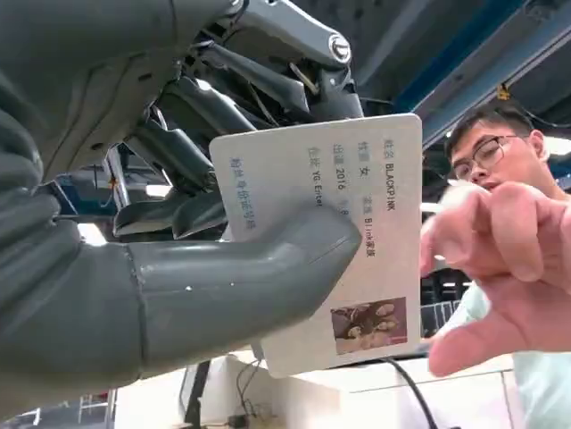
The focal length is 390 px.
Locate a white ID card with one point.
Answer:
(363,279)

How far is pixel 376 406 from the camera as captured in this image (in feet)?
1.14

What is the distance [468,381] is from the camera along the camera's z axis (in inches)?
14.57

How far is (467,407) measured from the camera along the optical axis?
1.188 feet

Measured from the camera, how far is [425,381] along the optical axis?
0.36 meters

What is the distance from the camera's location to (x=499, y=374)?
1.243 feet

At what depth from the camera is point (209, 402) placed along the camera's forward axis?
1.28 m

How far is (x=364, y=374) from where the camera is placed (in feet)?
1.16

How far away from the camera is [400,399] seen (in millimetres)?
351
